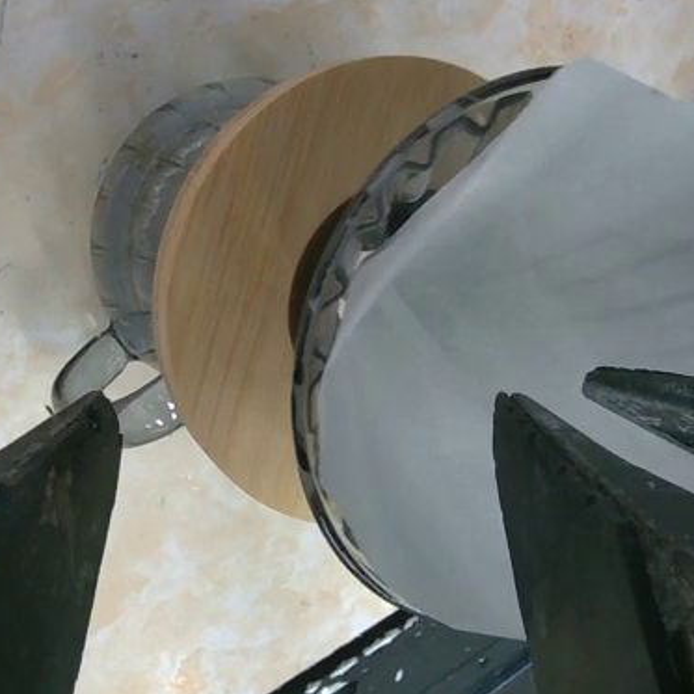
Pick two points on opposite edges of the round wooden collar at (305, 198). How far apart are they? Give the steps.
Actual size ≈ 9.8 cm
Opposite edges: (205, 451), (361, 61)
Size in pixels = √((361 - 205)² + (451 - 61)²) = 420 px
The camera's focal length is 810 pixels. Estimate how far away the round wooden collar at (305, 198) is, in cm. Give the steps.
Depth = focal length × actual size / size in pixels = 810 × 9.8 / 420 = 18.9 cm
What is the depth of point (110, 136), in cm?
26.9
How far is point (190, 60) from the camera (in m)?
0.275
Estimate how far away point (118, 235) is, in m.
0.248
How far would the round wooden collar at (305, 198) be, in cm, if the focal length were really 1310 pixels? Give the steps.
Depth = focal length × actual size / size in pixels = 1310 × 9.8 / 420 = 30.6 cm
